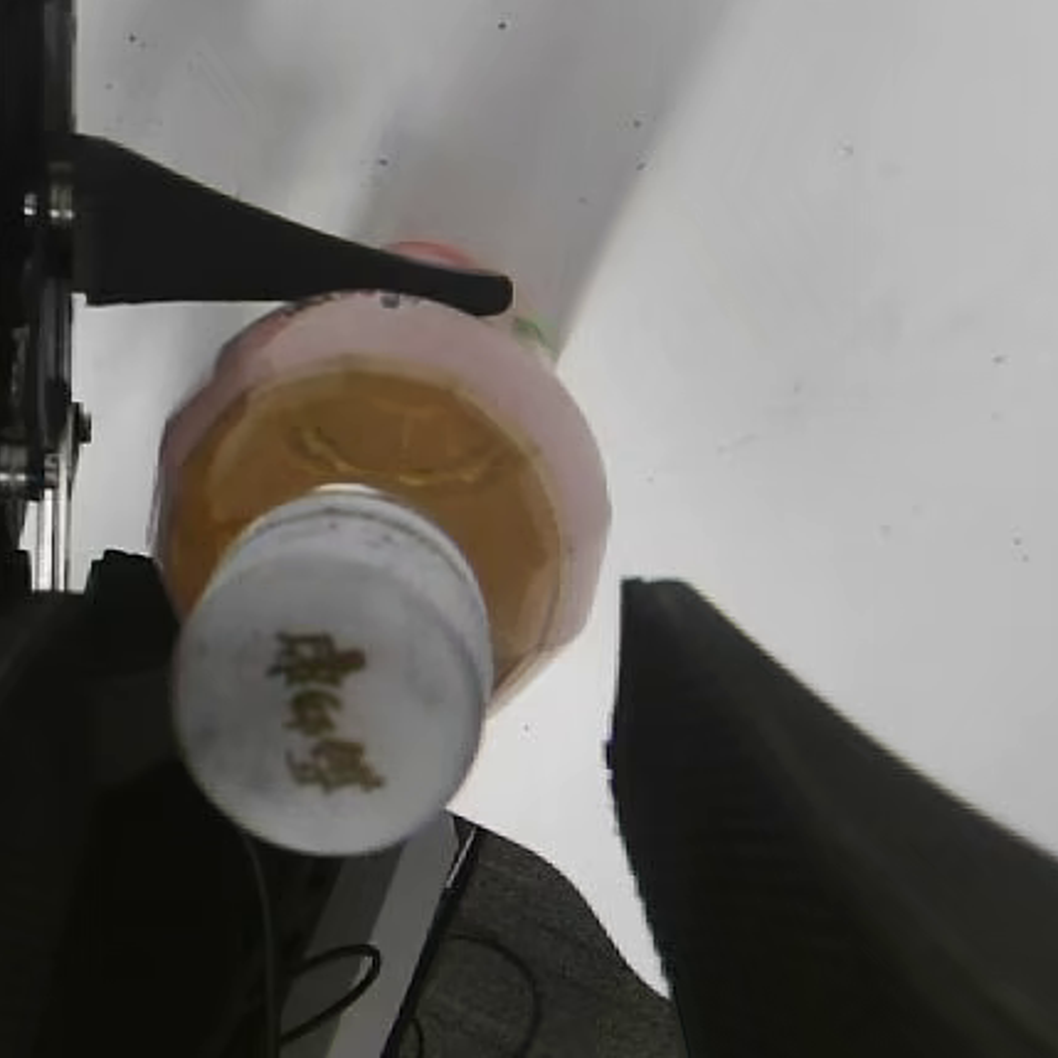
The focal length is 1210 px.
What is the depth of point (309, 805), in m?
0.111
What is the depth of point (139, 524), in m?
0.340
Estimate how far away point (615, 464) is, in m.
0.325
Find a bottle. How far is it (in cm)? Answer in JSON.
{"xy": [378, 529], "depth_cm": 11.5}
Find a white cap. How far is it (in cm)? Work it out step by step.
Position in the image: (336, 639)
Opposite edges: (248, 830), (428, 524)
Span in pixels = √((428 - 248)² + (830 - 524)²) = 355 px
Physical span ≈ 3.3 cm
Distance from the camera = focal length · physical span / span in pixels = 1210 · 3.3 / 355 = 11.2 cm
